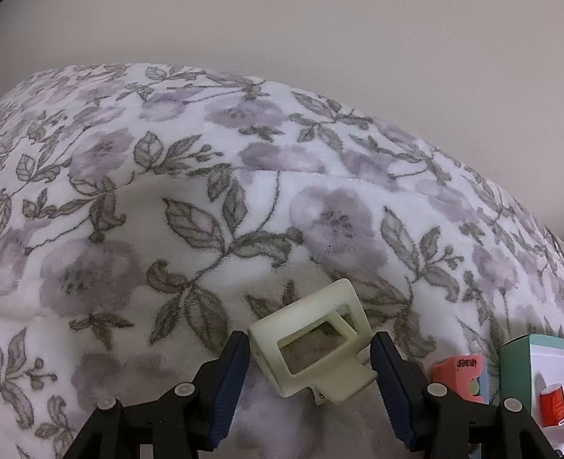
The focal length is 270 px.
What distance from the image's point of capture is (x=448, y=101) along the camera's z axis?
25.3cm

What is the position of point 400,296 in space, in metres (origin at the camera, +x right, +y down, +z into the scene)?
(0.075, 0.041, 0.157)

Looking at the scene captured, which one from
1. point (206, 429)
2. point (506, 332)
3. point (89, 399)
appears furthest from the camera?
point (506, 332)

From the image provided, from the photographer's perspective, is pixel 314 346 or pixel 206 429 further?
pixel 314 346

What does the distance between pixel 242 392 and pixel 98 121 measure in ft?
0.909

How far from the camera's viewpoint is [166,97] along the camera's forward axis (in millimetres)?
252

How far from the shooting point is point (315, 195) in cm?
19.2

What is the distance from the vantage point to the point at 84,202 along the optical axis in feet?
0.525

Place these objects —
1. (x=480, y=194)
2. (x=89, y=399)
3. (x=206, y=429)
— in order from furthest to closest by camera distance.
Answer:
(x=480, y=194), (x=89, y=399), (x=206, y=429)

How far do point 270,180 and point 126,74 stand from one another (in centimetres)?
29.7

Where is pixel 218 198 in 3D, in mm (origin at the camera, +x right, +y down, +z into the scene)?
(-42, -21, 178)

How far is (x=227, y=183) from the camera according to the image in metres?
0.185

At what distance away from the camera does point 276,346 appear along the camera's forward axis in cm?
10.1

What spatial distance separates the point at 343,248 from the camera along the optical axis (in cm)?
17.1

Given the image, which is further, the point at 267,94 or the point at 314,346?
the point at 267,94

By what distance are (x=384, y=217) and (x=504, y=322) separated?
137 mm

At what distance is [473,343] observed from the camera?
0.469 feet

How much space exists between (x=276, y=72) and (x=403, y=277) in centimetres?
27.8

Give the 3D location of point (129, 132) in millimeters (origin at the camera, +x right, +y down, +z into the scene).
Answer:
(-139, -93, 211)

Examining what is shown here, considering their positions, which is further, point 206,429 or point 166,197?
point 166,197

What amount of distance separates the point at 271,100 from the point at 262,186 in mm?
137

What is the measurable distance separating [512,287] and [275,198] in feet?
0.745

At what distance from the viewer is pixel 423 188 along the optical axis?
0.230 m
